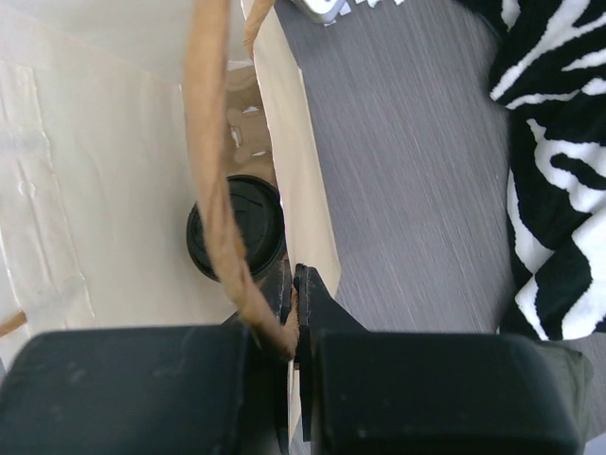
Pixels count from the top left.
Question: How far does the camera sit from point 175,268?
A) 6 inches B) 11 inches
Answer: B

Question: Based on this photo, what's the distance between point 528,152 and point 498,39?
A) 6 inches B) 3 inches
Answer: A

Question: How much larger is the depth of point 171,273 than that of point 426,390?
A) 20 inches B) 10 inches
Answer: B

